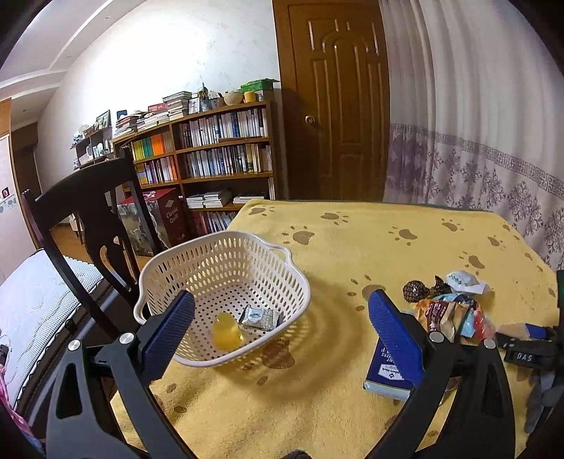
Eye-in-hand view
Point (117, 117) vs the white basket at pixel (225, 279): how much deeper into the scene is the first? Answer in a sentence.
With the white basket at pixel (225, 279) set to zero depth, point (117, 117) sits at 1.182 meters.
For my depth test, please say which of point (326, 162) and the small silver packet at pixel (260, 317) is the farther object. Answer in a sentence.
Of point (326, 162) and the small silver packet at pixel (260, 317), the more distant from the viewpoint is point (326, 162).
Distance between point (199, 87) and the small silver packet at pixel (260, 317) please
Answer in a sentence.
The segment joining point (199, 87) and the small silver packet at pixel (260, 317) has a length of 1.892 meters.
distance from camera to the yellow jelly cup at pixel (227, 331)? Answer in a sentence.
Relative to the camera, the yellow jelly cup at pixel (227, 331) sits at a depth of 0.204 meters.
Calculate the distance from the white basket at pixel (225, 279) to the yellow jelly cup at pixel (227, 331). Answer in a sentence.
The white basket at pixel (225, 279) and the yellow jelly cup at pixel (227, 331) are 0.103 meters apart.
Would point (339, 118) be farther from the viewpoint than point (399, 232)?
yep
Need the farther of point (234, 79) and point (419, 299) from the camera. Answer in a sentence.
When point (234, 79) and point (419, 299) are compared by camera distance, the farther is point (234, 79).
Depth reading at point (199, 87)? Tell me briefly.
Point (199, 87) lies at roughly 1.443 meters from the camera.
